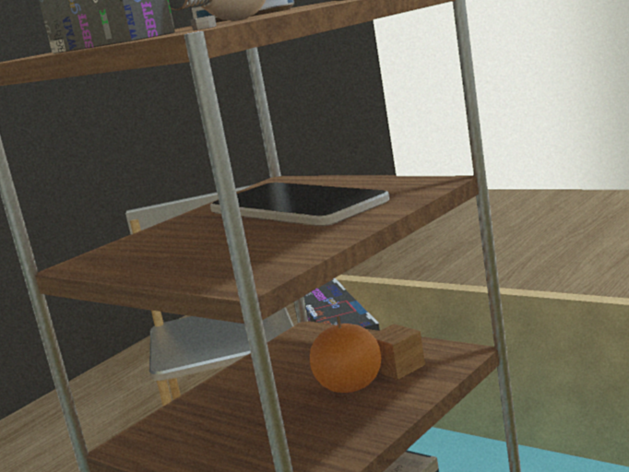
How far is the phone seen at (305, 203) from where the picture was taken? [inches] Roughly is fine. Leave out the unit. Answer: 27
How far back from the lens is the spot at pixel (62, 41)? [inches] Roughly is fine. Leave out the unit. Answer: 23
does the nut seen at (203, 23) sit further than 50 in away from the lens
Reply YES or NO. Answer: NO
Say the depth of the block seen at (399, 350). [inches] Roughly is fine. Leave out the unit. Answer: 29
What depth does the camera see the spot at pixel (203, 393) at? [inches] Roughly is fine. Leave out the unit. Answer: 31
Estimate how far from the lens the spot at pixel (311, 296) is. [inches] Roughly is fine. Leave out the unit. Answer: 43
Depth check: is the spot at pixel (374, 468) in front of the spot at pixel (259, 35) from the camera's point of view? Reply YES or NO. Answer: NO
